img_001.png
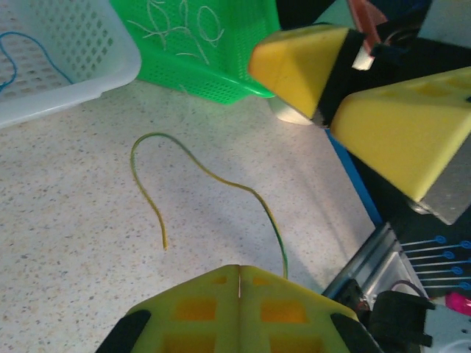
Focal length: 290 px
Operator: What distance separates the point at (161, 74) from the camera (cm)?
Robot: 37.5 centimetres
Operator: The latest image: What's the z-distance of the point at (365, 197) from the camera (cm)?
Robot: 65.7 centimetres
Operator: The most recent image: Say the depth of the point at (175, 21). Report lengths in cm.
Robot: 47.4 centimetres
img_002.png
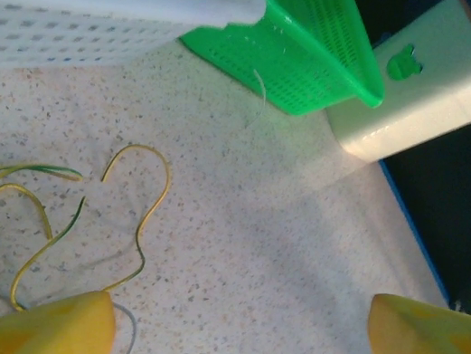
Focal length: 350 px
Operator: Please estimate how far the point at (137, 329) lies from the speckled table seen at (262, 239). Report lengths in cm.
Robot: 13.5 centimetres
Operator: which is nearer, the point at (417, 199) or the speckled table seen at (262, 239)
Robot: The speckled table seen at (262, 239)
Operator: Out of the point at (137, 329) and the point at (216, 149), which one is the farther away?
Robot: The point at (216, 149)
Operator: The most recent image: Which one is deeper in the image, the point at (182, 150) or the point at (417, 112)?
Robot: The point at (417, 112)
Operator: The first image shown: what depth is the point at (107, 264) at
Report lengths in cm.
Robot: 30.6 centimetres
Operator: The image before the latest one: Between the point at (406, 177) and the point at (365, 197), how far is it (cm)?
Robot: 61.9 centimetres
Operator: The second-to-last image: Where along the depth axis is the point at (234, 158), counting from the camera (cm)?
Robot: 45.9 centimetres
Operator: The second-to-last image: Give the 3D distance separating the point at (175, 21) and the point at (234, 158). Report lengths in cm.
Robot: 25.1 centimetres
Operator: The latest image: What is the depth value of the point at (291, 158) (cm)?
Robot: 38.8 centimetres
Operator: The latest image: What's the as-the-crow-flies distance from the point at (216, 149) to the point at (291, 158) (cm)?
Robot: 11.9 centimetres
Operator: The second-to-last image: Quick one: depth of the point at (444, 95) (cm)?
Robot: 8.7 centimetres
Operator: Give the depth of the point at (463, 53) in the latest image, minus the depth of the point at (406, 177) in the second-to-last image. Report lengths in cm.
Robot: 30.6 centimetres
